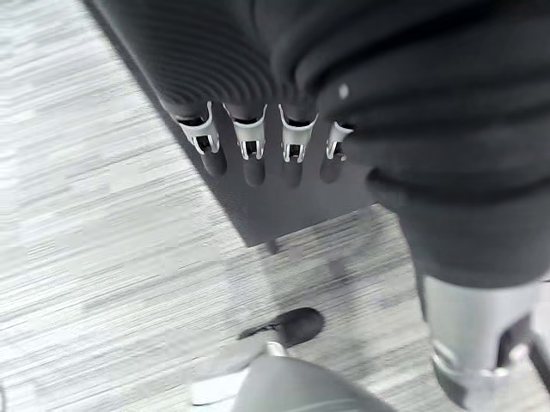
**Question:** The surface at (189, 219) — depth?
a) 4048 millimeters
b) 675 millimeters
c) 1227 millimeters
d) 2228 millimeters
**Answer:** b

**Question:** Kindly provide the distance between the surface at (498, 34) and the surface at (98, 161).
a) 886 millimeters
b) 1377 millimeters
c) 2140 millimeters
**Answer:** a

**Question:** What's the depth to the surface at (122, 360)?
a) 338 millimeters
b) 579 millimeters
**Answer:** b

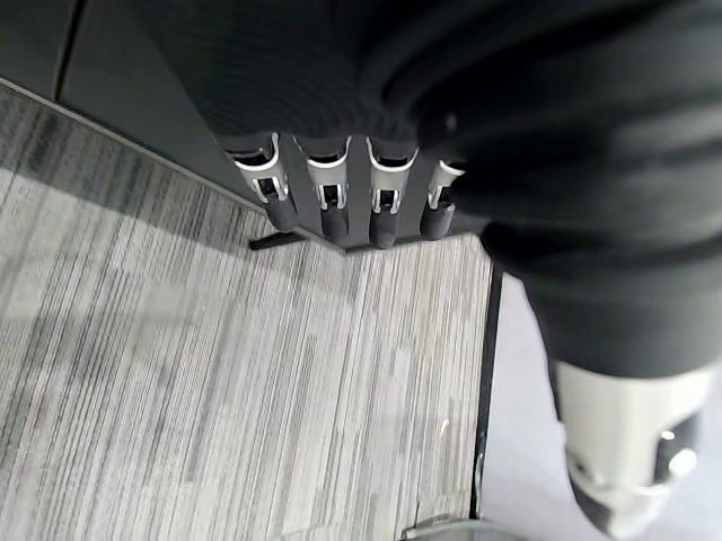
**Question:** The surface at (27, 166) — depth?
a) 111 millimeters
b) 523 millimeters
c) 1133 millimeters
d) 241 millimeters
**Answer:** b

**Question:** Kindly provide the distance between the surface at (42, 355) and the surface at (639, 414).
a) 410 millimeters
b) 2146 millimeters
c) 1236 millimeters
d) 712 millimeters
**Answer:** d

**Question:** What's the depth to the surface at (42, 355)?
a) 1118 millimeters
b) 528 millimeters
**Answer:** b

